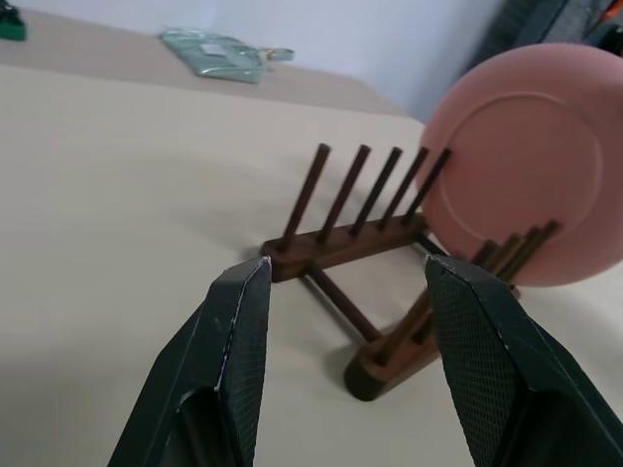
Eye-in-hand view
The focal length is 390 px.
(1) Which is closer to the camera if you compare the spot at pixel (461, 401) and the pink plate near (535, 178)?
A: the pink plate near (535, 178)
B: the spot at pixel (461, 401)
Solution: B
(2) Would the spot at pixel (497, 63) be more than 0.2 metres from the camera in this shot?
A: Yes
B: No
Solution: A
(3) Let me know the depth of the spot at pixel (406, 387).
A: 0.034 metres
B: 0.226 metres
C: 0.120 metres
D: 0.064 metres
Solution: B
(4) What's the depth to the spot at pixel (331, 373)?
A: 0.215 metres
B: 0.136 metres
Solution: A
